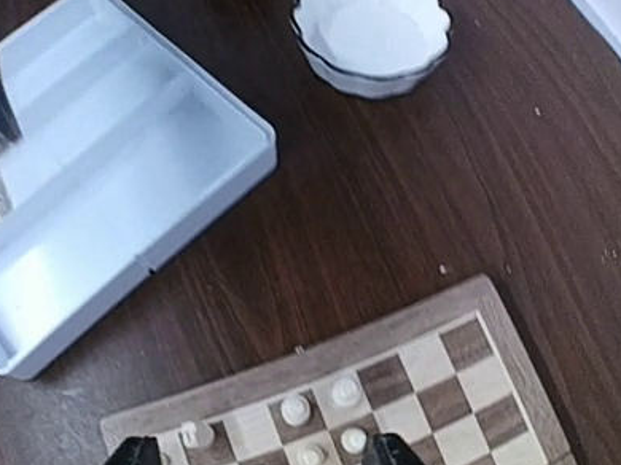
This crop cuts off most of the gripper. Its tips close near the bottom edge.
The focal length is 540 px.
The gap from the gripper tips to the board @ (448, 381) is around 274 millimeters.
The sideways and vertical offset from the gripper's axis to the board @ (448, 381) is 125 millimeters to the right and 166 millimeters down.
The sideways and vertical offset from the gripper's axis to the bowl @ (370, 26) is 105 millimeters to the right and 20 millimeters up.
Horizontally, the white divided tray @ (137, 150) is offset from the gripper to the left.
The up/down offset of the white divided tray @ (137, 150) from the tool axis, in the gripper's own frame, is 73 millimeters down.
